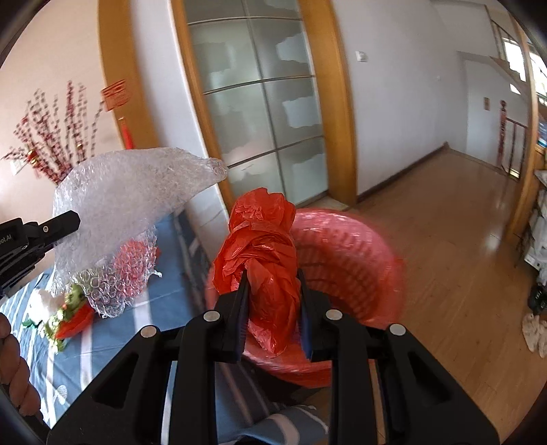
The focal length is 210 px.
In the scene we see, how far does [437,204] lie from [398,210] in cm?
45.4

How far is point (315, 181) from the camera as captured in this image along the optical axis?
177.6cm

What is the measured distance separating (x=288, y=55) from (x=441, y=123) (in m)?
2.65

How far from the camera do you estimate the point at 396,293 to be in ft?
0.70

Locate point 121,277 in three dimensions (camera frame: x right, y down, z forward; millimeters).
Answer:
(-263, 95, 288)

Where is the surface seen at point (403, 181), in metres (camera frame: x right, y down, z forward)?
(1.387, -0.440, 1.905)

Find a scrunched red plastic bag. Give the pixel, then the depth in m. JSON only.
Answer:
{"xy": [263, 239], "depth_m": 0.125}

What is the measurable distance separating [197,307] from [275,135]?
4.531ft

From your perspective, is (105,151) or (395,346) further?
(105,151)

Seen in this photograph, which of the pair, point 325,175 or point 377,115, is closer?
point 377,115

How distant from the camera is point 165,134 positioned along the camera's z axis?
0.82 m

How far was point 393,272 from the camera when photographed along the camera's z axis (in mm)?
245

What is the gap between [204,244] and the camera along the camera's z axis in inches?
46.20

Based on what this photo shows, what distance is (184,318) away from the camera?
0.24 m

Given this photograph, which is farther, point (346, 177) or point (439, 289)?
point (346, 177)

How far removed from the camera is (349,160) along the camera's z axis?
147.4 cm

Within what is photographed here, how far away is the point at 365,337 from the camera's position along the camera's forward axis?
0.218 feet

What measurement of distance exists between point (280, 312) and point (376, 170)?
193.1 cm

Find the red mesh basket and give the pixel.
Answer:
(359,259)
